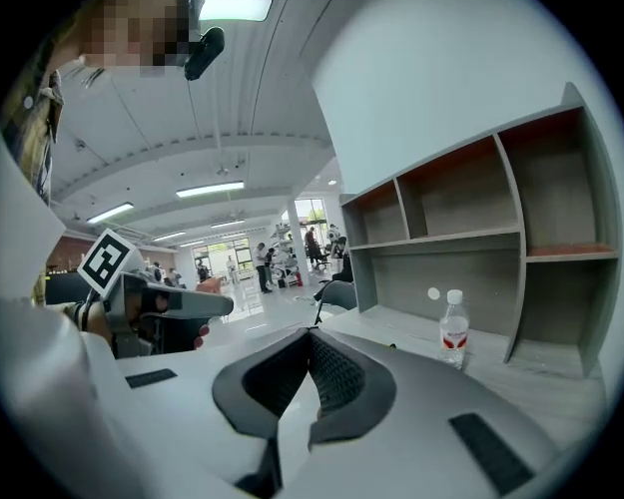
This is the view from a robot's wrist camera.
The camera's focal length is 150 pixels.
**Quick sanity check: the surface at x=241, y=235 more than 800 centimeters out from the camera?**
no

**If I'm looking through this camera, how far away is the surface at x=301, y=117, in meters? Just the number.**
1.823

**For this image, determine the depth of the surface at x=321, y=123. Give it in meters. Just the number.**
2.019

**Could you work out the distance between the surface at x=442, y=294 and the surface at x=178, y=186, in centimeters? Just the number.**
408.6

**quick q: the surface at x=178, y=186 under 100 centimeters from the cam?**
no

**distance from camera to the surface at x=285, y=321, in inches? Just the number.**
89.9

